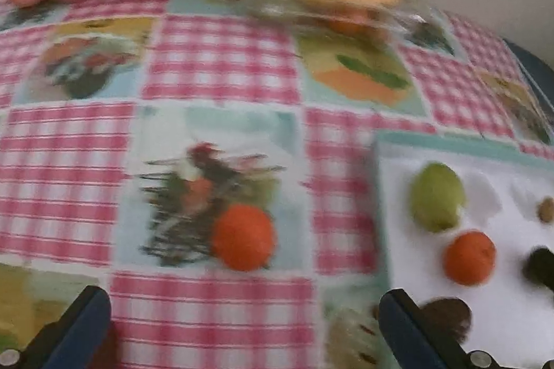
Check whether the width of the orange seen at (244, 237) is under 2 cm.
nope
